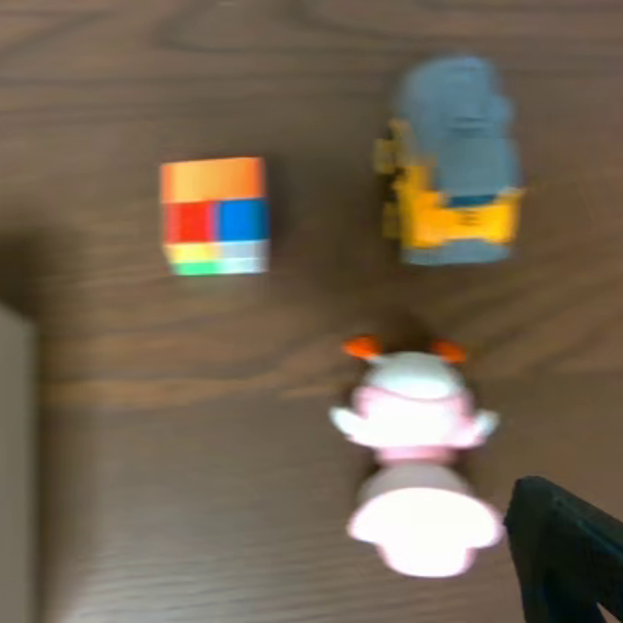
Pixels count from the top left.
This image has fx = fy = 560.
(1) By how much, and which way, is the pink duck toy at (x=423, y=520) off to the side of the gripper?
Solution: 8.0 cm to the right.
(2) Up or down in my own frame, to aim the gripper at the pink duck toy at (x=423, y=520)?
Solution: Down.
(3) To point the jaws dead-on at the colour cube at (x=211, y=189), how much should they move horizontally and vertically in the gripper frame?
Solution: 1.6 cm to the left; 0.4 cm up.
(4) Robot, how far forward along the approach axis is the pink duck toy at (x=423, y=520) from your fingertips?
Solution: 11.4 cm.
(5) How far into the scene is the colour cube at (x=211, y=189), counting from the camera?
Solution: 30.1 cm.
